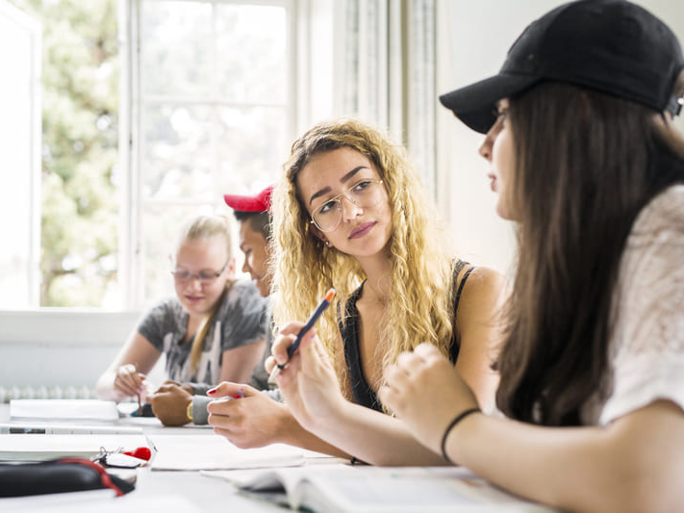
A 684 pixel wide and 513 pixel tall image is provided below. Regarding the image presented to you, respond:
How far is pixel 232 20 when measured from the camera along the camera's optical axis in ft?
11.3

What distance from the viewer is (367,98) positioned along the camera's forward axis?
3081 mm

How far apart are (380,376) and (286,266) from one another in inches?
14.4

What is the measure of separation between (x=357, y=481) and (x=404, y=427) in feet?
0.90

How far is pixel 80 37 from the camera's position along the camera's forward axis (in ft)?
26.4

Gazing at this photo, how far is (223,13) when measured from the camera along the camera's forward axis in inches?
135

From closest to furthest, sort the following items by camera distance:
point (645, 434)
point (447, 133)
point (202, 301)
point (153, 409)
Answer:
point (645, 434) < point (153, 409) < point (202, 301) < point (447, 133)

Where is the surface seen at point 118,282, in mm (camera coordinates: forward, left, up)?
(3342, 1010, -118)

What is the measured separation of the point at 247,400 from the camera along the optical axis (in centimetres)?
131

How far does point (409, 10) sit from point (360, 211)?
183cm

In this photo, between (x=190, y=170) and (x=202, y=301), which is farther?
(x=190, y=170)

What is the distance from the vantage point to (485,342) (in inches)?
53.0

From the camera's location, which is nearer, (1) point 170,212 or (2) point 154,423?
(2) point 154,423

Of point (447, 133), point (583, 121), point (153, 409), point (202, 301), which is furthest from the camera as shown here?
point (447, 133)

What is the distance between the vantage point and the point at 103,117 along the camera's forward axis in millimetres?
8083

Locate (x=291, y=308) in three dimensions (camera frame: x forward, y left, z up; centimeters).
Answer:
(171, 12, -12)

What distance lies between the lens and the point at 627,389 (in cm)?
67

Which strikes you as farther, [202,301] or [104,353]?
[104,353]

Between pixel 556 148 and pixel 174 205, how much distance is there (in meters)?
2.72

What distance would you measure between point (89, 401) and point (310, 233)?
3.08 feet

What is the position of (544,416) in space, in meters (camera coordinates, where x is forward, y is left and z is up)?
(0.82, -0.22, -0.18)

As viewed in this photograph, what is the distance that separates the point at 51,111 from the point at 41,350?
558 centimetres

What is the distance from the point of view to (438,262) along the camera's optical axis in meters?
1.58
